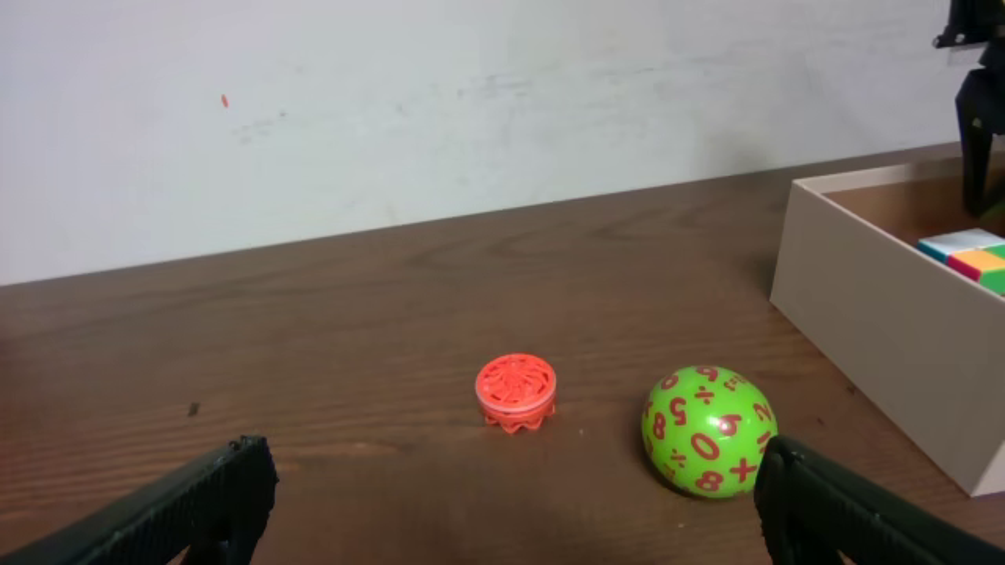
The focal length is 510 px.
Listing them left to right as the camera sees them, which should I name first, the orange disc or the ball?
the orange disc
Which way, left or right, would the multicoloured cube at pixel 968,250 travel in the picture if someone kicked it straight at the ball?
left
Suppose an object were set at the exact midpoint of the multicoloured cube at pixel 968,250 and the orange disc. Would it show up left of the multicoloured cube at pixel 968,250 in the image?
yes
